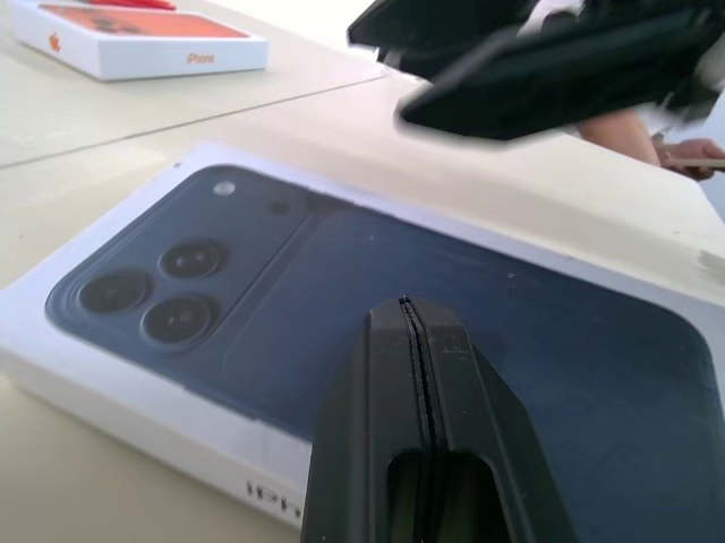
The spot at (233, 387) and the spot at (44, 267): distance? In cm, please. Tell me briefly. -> About 6.1 cm apart.
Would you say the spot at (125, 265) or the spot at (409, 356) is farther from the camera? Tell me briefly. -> The more distant is the spot at (125, 265).
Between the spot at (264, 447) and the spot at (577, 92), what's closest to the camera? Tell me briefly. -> The nearer one is the spot at (264, 447).
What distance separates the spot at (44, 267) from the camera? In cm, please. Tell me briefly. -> Estimated at 11.1 cm.
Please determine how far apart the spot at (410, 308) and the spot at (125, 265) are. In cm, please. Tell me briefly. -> Approximately 7.7 cm.
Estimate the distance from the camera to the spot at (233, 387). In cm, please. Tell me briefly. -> 9.4 cm, roughly.
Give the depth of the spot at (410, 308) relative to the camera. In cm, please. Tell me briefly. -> Estimated at 8.6 cm.
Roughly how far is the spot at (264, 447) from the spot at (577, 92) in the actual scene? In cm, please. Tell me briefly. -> It comes to 11.0 cm.
